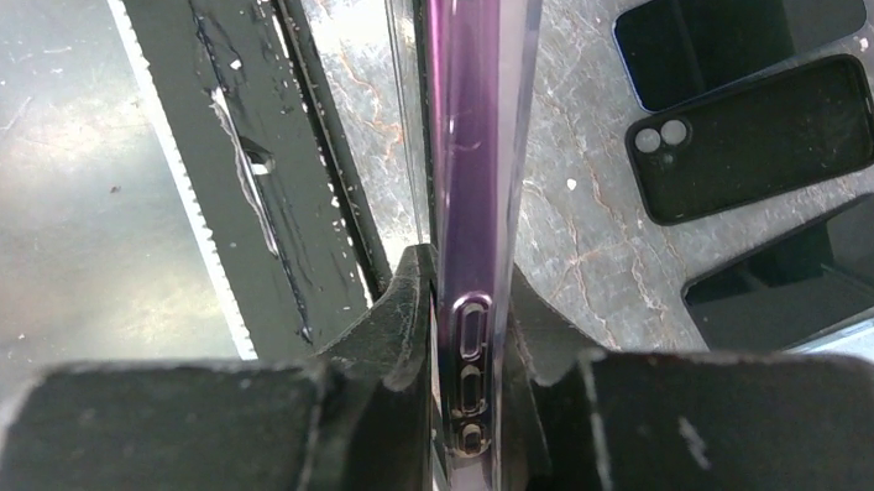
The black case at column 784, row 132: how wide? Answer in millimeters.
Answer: 77
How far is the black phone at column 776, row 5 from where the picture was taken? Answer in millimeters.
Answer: 333
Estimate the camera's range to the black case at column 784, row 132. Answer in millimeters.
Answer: 348
